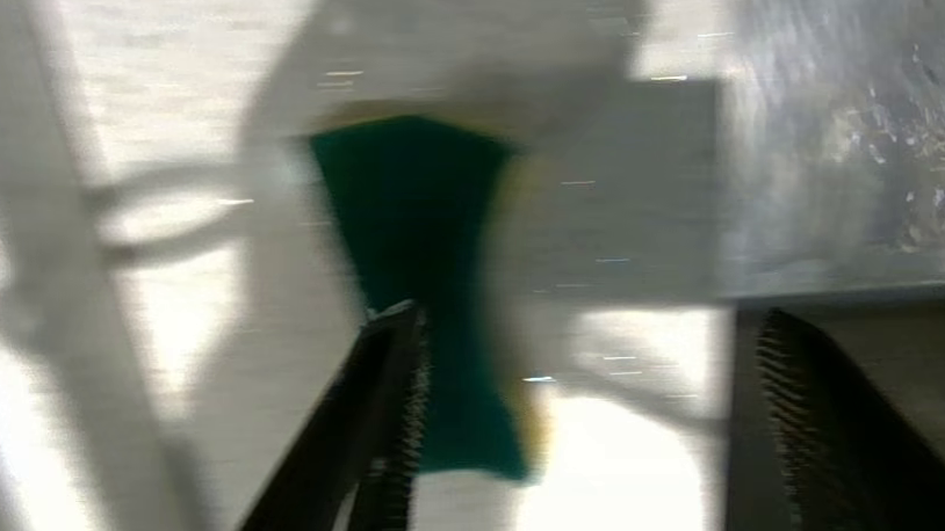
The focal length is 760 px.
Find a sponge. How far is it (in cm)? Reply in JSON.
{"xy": [415, 169], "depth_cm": 16.8}
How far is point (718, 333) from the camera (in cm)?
19.7
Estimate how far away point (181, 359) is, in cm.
18.5
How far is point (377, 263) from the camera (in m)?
0.173
